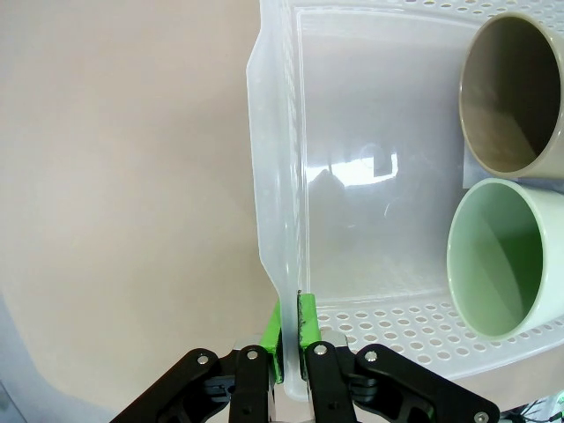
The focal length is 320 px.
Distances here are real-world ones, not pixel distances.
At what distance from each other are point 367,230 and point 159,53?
0.20 meters

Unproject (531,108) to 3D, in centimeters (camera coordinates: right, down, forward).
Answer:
(16.8, -7.2, 15.2)

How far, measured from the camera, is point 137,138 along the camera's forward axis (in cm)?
21.1

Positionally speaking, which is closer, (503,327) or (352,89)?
(503,327)

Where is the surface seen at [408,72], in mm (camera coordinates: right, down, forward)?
(92, -101, 193)

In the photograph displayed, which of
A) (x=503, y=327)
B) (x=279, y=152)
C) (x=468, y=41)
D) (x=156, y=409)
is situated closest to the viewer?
(x=156, y=409)

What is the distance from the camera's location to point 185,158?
213 mm

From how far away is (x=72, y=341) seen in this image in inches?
10.13

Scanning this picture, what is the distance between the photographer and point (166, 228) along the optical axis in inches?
8.87

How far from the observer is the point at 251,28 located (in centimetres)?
19.2

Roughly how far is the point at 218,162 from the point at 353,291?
0.14m

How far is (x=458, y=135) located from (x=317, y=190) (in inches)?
4.47

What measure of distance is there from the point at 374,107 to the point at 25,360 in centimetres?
44.7

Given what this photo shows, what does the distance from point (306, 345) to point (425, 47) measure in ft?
0.67

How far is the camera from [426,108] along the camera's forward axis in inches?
7.80

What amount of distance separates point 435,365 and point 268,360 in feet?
0.37

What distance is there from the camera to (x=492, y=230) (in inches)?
6.37

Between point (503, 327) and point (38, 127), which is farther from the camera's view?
point (38, 127)

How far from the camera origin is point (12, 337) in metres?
0.27

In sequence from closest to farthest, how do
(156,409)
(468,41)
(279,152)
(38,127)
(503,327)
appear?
(156,409), (279,152), (503,327), (468,41), (38,127)

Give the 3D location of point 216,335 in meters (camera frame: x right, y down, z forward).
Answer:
(-0.048, 0.095, 0.245)

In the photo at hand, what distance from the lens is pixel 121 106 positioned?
0.21 meters

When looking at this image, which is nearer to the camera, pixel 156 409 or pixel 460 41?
pixel 156 409
